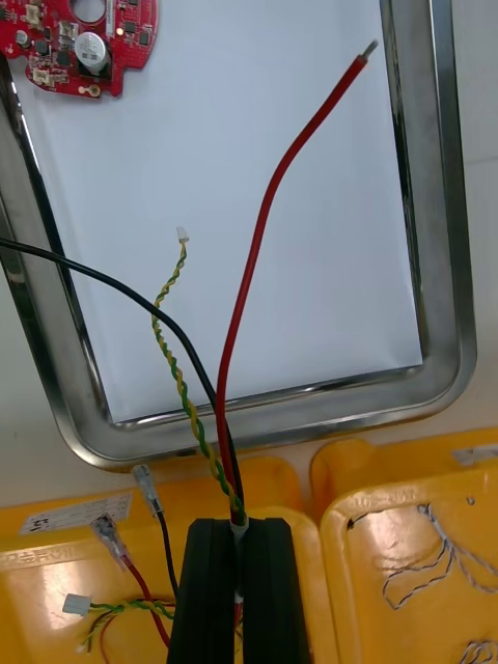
Input: What's the depth to the spot at <125, 287>?
Output: 26 cm
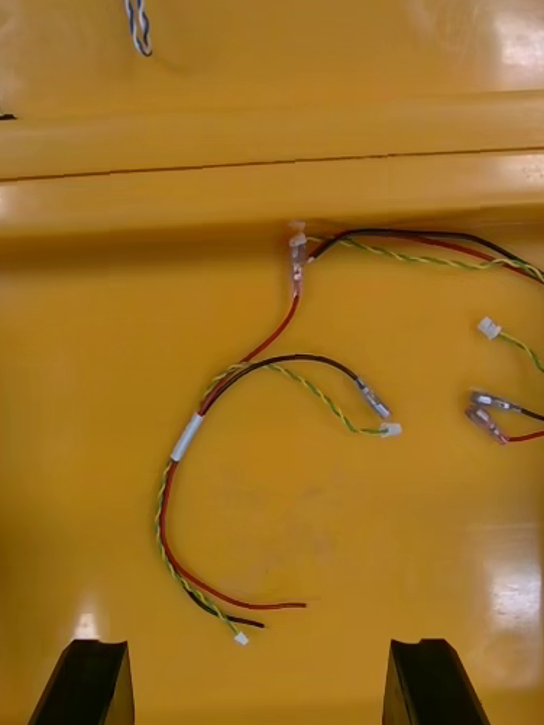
Input: What's the depth to the yellow bin at <55, 397>?
Output: 24 cm
